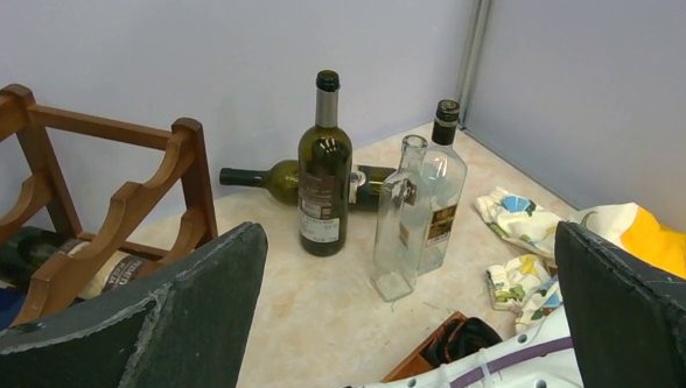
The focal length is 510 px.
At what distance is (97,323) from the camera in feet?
0.272

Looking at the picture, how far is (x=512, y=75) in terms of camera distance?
1000 mm

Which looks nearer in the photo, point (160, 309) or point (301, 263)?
point (160, 309)

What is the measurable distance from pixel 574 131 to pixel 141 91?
0.748m

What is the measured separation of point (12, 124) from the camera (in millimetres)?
607

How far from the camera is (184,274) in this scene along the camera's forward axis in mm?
106

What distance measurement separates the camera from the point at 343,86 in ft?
3.041

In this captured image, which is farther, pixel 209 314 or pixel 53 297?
pixel 53 297

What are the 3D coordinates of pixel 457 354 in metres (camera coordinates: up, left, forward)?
(-0.193, -0.139, 0.603)

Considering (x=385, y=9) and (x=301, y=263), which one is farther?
(x=385, y=9)

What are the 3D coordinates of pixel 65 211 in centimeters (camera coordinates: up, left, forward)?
(-2.2, 36.5, 72.2)

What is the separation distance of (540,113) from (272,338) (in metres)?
0.672

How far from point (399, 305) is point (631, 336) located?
25.29 inches

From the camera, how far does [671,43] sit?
0.711 m

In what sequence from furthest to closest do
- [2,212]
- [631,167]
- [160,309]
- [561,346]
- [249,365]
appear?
1. [631,167]
2. [2,212]
3. [249,365]
4. [561,346]
5. [160,309]

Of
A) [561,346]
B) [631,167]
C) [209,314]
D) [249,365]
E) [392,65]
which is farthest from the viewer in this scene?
[392,65]

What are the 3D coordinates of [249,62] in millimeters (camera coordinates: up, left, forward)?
(204, 142, 793)

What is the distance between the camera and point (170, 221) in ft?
2.753

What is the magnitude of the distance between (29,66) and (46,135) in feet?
0.270

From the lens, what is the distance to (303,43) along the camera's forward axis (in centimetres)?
82.7

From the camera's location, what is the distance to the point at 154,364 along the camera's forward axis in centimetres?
9.2

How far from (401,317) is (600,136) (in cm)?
51.1

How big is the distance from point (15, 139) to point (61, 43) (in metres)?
0.137
